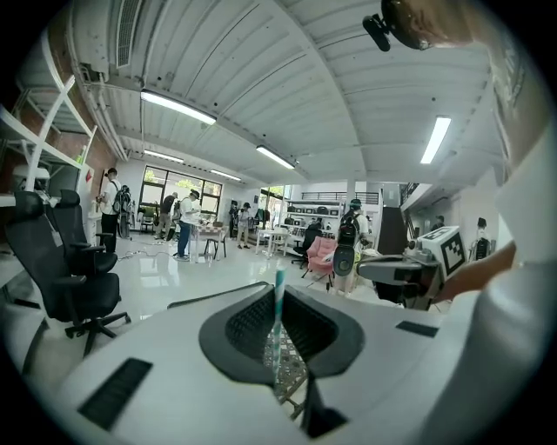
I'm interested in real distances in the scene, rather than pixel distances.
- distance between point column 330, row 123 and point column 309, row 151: 3.6 feet
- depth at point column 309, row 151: 9.8 feet
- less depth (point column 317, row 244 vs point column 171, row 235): point column 171, row 235
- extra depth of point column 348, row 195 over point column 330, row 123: 5.7 feet
